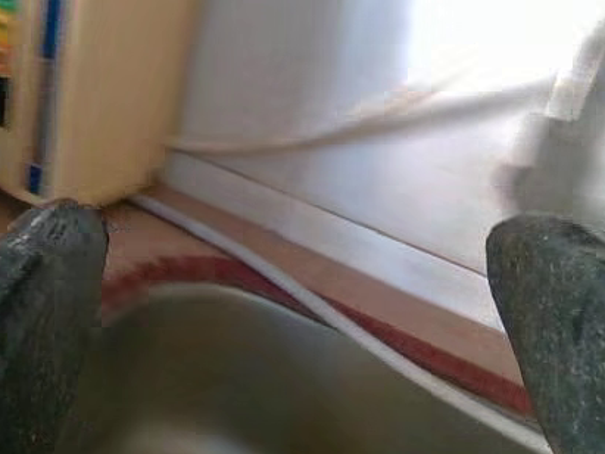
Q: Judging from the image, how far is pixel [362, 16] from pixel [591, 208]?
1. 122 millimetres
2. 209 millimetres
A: 2
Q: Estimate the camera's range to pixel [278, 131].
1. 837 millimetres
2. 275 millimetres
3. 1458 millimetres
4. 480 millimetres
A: 4
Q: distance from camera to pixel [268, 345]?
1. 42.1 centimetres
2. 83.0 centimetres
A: 1
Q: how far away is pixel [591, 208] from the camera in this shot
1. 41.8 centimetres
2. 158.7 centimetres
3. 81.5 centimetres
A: 1
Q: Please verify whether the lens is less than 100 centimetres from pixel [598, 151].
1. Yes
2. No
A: 1
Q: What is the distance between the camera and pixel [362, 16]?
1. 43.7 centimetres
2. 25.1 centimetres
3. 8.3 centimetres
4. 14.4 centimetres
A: 1
